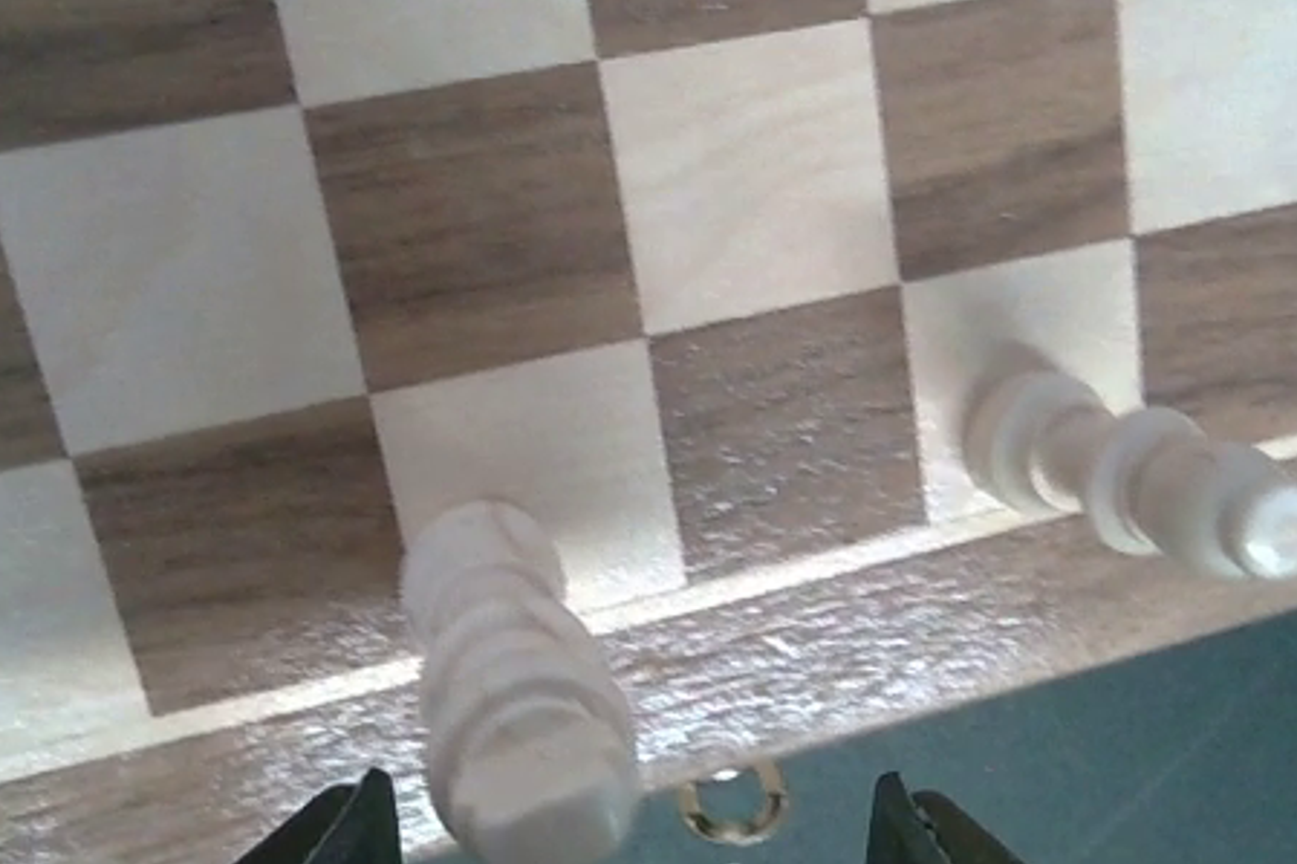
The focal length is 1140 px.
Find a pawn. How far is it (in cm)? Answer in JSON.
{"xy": [1188, 498], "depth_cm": 10.4}
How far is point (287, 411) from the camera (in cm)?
11.8
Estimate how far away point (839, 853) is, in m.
0.17
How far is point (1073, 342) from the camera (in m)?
0.14
